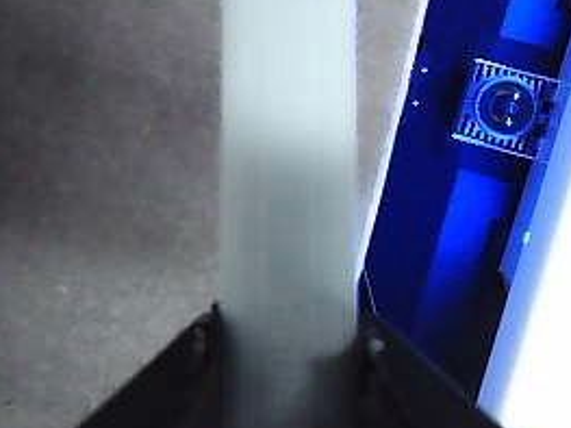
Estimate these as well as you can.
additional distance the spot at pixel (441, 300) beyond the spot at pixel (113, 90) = 70 centimeters
